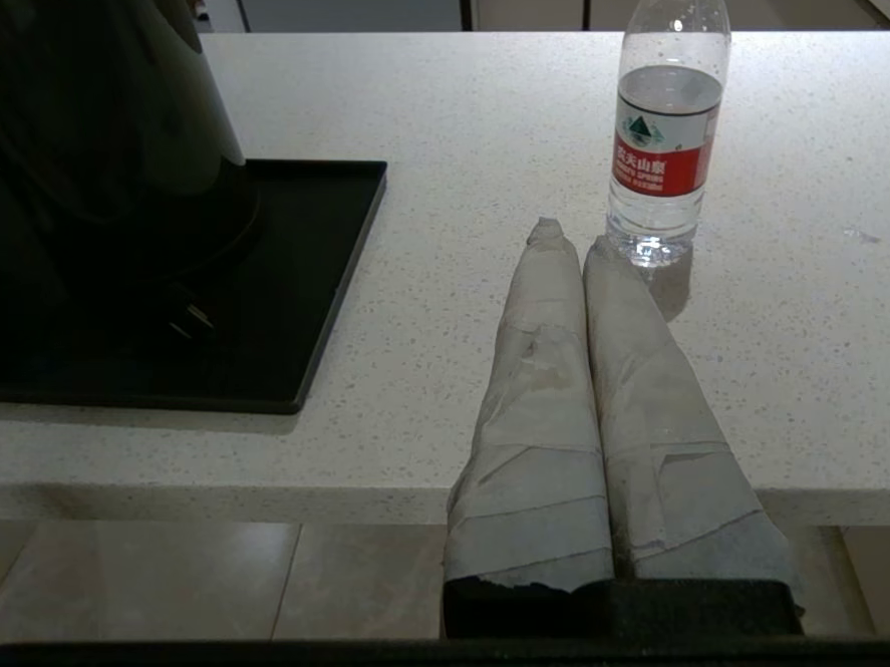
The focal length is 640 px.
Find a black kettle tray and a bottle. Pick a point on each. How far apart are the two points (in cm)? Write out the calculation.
Black kettle tray: pixel (24, 349), depth ≈ 39.2 cm
Bottle: pixel (675, 51), depth ≈ 34.8 cm
Offset in the image plane ≈ 42.4 cm
Depth offset = 39.2 - 34.8 = 4.4 cm
Straight-line distance = sqrt(offset in the image plane^2 + depth offset^2) = sqrt(42.4^2 + 4.4^2) = 42.6 cm
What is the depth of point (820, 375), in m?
0.377
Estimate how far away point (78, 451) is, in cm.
34.9
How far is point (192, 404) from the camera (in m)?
0.362
